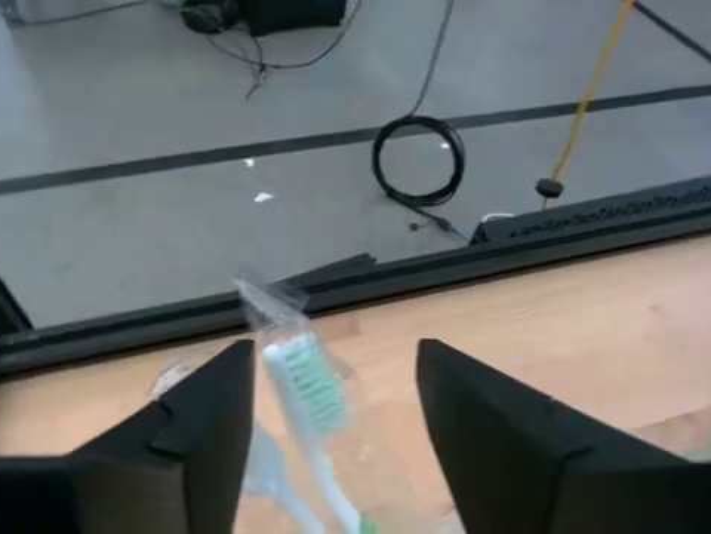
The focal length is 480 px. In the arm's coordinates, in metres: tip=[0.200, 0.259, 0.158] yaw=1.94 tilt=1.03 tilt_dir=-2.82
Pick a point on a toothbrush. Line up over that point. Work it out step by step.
Toothbrush: pixel (267, 482)
Going straight down, the gripper lands at: (285, 517)
Error right in the picture ≈ -0.010 m
Error up in the picture ≈ 0.016 m
Picture right, in the arm's axes = (cos(yaw), sin(yaw)) = (cos(1.94), sin(1.94)) = (-0.361, 0.933)
Picture up, in the arm's axes = (-sin(yaw), cos(yaw)) = (-0.933, -0.361)
Move = error right × picture right + error up × picture up = -0.010 × (-0.361, 0.933) + 0.016 × (-0.933, -0.361) = (-0.011, -0.015) m
Target = tip + move = (0.200, 0.259) + (-0.011, -0.015) = (0.189, 0.244) m
Distance to move = √((-0.011)² + (-0.015)²) = 0.019 m
Lined up before moving (within 0.02 m)? 0.019 < 0.02, so yes
